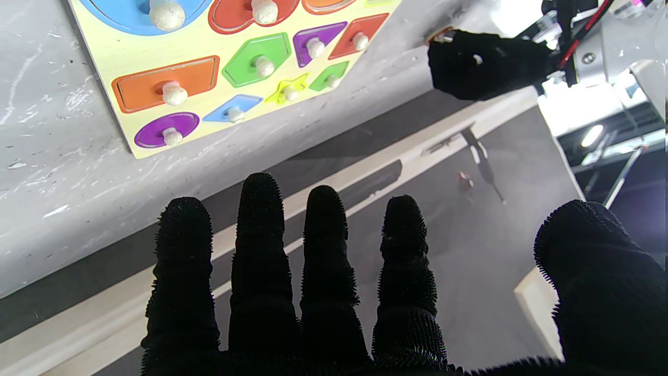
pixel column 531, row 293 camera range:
83cm
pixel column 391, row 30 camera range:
29cm
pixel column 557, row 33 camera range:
33cm
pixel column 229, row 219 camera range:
53cm
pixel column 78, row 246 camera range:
37cm
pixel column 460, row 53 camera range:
36cm
